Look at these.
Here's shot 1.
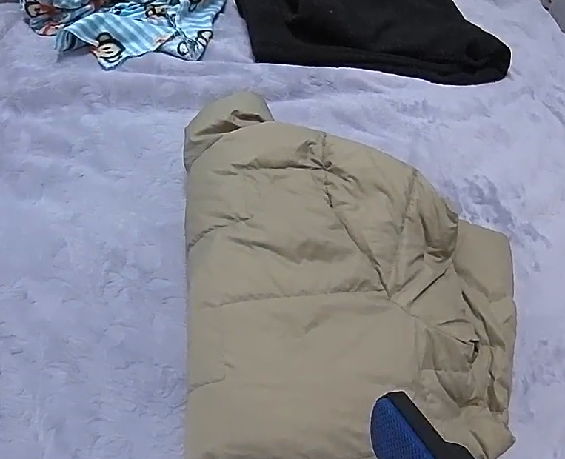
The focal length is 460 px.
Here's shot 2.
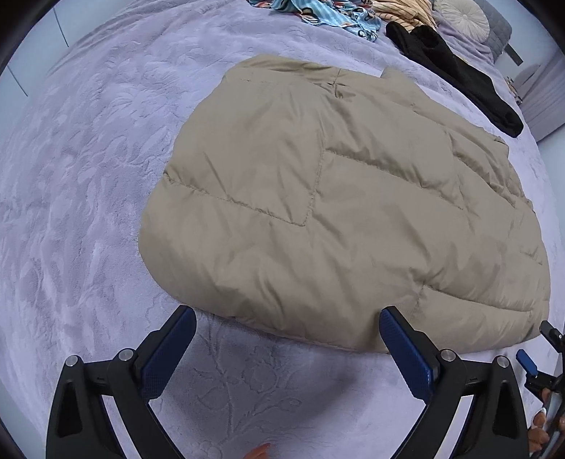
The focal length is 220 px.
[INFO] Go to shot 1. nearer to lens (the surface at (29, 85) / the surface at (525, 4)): The surface at (29, 85).
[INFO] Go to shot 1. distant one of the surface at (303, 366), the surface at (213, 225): The surface at (213, 225).
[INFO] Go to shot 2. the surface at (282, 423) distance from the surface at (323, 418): 35 millimetres.
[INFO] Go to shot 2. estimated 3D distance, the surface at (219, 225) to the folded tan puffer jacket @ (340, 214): 73 millimetres.
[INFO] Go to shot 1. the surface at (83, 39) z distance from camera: 585 millimetres.
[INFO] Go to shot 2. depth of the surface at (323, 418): 137 millimetres.
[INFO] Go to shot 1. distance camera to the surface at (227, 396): 305 millimetres.
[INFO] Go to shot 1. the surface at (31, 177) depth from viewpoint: 480 millimetres.
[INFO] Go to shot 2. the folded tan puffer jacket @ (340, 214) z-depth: 133 millimetres.
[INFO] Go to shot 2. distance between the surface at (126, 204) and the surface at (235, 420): 204 millimetres.
